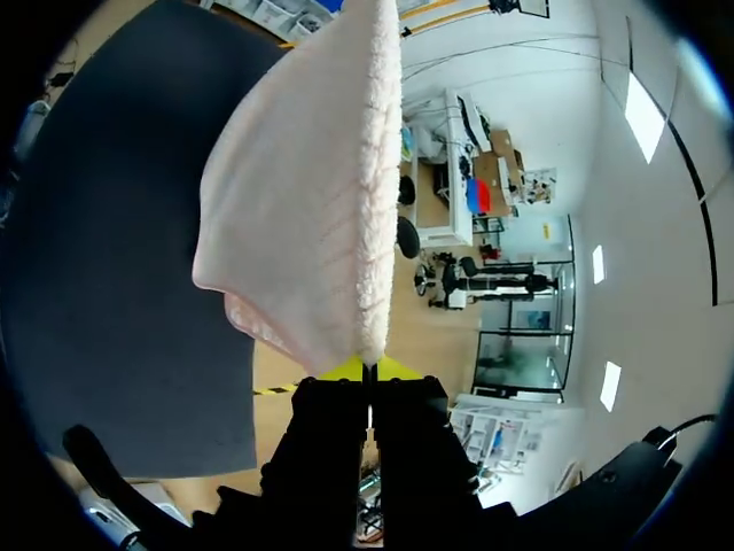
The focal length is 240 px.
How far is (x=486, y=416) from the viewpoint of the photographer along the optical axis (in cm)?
281.1

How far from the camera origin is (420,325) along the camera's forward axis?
2.59m

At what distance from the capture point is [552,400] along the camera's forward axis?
9.650 feet

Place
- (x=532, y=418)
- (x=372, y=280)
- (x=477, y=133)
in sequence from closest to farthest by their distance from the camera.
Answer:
1. (x=372, y=280)
2. (x=477, y=133)
3. (x=532, y=418)

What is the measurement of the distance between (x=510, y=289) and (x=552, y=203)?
2.46 metres

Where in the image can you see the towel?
[311, 207]

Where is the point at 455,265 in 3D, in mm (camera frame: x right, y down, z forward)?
(963, -72, 2683)

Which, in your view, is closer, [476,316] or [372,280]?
[372,280]

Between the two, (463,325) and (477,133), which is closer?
(477,133)

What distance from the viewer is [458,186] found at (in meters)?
1.64

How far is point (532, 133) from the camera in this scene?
2.12 meters

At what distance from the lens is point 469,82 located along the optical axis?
171.8 cm

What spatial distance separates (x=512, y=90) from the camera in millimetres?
1623

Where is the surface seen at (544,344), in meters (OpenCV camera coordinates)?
(3.244, 1.379, 3.574)

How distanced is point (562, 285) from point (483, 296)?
2520 mm

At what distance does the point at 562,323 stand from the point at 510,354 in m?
1.21

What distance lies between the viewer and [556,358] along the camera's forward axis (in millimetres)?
3308

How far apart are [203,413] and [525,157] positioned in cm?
383.3
